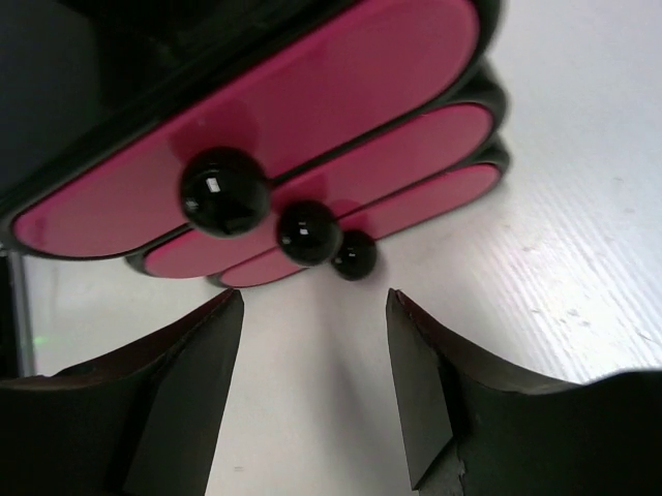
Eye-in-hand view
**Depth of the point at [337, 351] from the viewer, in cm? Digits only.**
27.0

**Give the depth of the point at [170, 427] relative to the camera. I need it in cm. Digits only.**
8.5

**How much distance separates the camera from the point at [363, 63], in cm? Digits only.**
11.3

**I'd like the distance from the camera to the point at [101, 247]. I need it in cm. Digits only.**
17.6

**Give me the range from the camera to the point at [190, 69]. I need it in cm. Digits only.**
10.8

